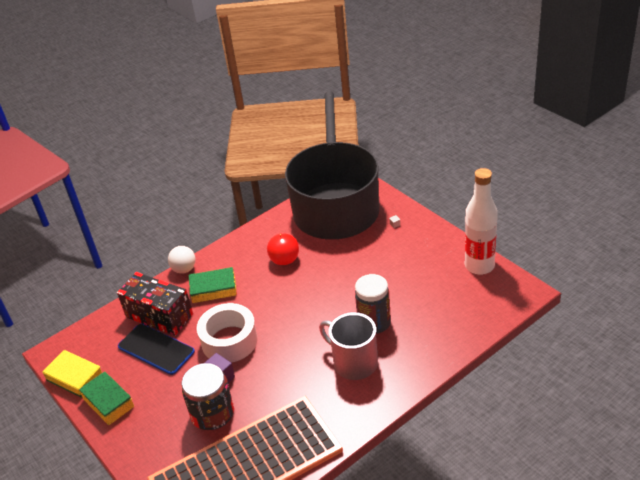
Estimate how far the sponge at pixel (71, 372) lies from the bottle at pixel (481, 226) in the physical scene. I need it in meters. 0.81 m
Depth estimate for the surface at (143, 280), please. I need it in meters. 1.66 m
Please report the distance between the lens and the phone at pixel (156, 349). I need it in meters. 1.61 m
